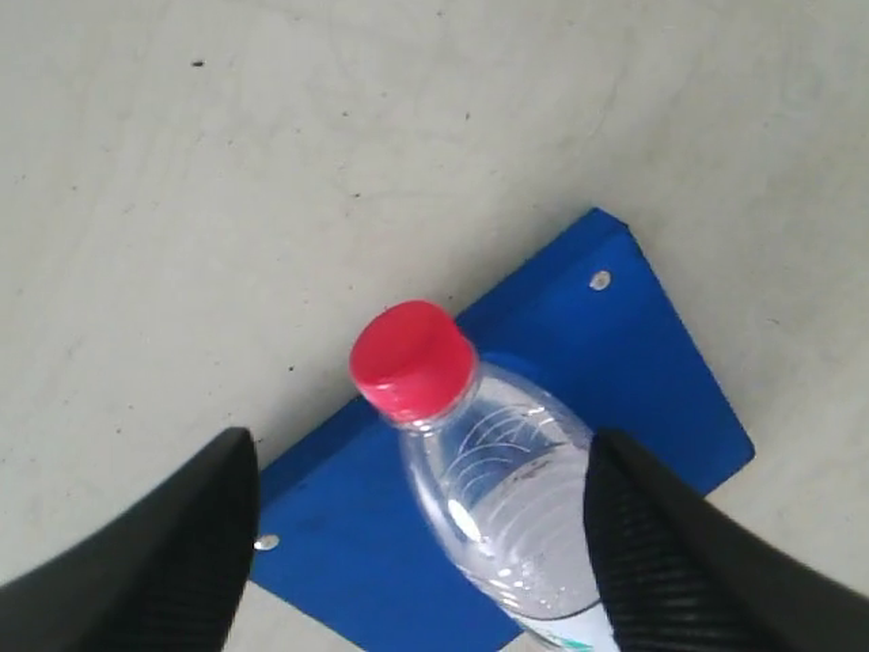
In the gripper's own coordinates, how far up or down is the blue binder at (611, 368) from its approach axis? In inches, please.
1.7 inches down.

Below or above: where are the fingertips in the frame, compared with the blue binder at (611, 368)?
Below.

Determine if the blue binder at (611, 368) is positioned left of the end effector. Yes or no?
No.

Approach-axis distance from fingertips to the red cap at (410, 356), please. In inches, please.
2.3 inches.

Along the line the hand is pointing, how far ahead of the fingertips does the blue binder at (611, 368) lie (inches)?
5.1 inches.

